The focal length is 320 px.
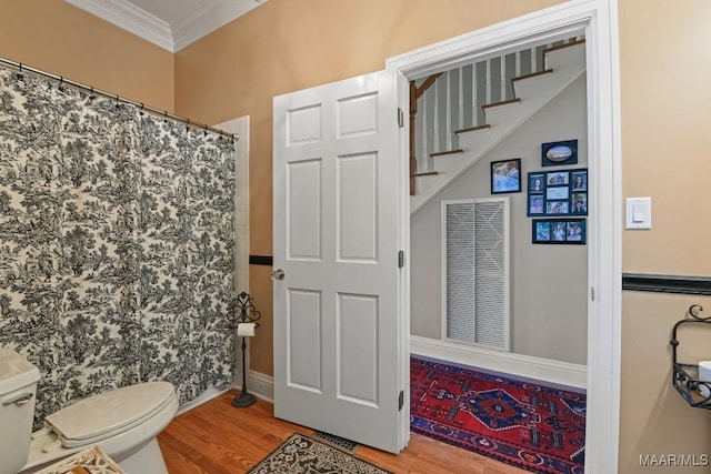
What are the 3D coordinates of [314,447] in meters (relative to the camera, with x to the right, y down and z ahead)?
(-0.22, 1.15, 1.75)

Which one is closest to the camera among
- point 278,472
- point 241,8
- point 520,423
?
point 278,472

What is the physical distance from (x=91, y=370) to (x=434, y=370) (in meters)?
2.35

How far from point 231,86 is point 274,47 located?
0.49 metres

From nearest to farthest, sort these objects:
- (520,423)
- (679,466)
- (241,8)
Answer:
(679,466) → (520,423) → (241,8)

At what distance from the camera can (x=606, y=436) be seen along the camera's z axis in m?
1.29

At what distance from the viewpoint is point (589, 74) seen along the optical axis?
52.7 inches

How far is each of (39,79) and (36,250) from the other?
30.0 inches

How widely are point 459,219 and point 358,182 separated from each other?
4.75 feet

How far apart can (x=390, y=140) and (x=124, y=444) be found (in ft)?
5.78

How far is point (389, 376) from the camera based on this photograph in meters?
1.69

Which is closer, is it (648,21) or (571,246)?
(648,21)

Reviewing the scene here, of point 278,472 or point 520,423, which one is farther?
point 520,423

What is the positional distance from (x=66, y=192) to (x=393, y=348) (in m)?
1.77

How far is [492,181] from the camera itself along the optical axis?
2725 millimetres

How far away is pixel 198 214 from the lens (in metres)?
2.13

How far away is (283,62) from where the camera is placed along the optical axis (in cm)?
218

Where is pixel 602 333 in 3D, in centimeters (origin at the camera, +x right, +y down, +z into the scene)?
(100, 39, 129)

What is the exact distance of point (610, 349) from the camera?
1283mm

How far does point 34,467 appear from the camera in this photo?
1.16 m

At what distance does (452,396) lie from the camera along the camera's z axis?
90.3 inches

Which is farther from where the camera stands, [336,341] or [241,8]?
[241,8]

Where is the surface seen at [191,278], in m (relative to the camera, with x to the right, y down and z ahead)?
(-1.07, 0.27, 2.09)
